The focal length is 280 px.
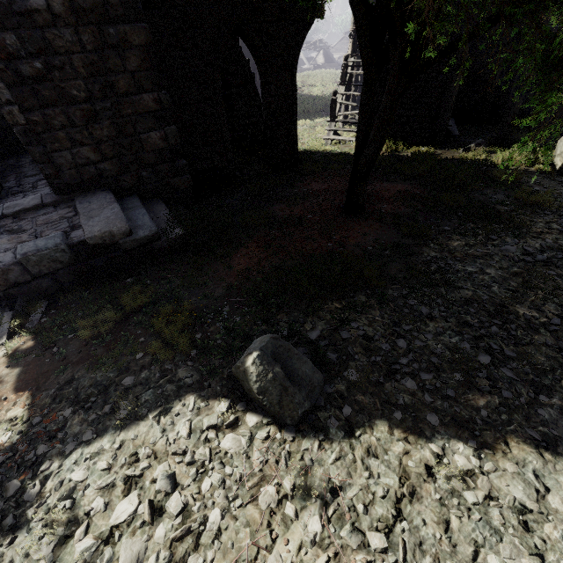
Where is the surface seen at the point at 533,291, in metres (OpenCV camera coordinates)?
(4.46, 0.18, 4.98)

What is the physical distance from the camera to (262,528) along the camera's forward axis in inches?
104

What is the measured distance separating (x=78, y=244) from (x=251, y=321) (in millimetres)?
3920

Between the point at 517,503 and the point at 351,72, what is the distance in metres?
17.9

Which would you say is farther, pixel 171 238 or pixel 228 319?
pixel 171 238

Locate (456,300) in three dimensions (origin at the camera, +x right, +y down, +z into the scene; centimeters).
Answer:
(306, 33, 490)

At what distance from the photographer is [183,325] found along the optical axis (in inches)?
192

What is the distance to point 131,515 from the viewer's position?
9.16 ft

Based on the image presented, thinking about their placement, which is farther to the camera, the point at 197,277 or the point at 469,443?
the point at 197,277

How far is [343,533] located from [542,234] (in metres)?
7.45

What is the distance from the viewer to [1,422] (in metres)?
3.72

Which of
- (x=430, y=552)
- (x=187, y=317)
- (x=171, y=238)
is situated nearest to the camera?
(x=430, y=552)

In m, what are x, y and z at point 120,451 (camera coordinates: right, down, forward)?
(-1.89, 2.00, 3.30)

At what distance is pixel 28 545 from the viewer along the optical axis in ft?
8.82

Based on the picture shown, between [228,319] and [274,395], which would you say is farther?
[228,319]

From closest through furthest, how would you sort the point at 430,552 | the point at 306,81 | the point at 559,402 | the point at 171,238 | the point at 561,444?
1. the point at 430,552
2. the point at 561,444
3. the point at 559,402
4. the point at 171,238
5. the point at 306,81

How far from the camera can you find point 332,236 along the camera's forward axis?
6.85 m

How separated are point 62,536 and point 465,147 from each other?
14.9 m

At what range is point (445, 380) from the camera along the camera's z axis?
372cm

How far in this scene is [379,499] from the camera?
2770mm

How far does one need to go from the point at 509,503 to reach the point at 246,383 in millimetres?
2796

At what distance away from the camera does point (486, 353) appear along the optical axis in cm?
403

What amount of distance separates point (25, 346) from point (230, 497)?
4.43m
